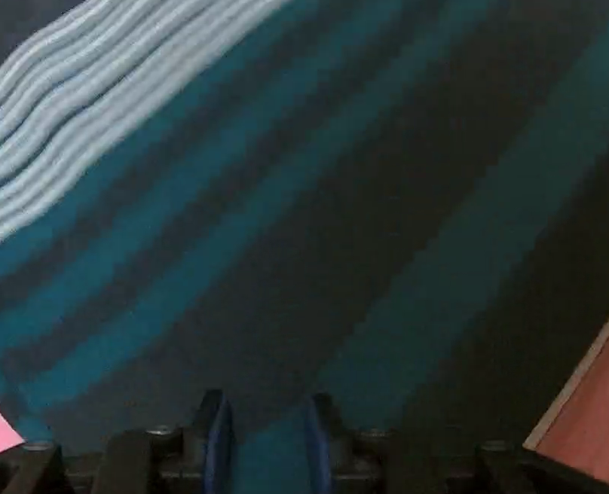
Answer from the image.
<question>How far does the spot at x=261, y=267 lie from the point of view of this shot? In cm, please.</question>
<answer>16.2 cm</answer>
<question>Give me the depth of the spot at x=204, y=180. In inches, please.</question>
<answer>6.7 in</answer>
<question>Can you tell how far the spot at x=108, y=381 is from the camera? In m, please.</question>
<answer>0.155 m</answer>
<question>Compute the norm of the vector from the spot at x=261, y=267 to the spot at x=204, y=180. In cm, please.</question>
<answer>3.4 cm</answer>
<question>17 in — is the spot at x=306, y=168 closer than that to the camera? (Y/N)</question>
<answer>Y</answer>
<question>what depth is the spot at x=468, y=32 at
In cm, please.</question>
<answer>18.6 cm</answer>
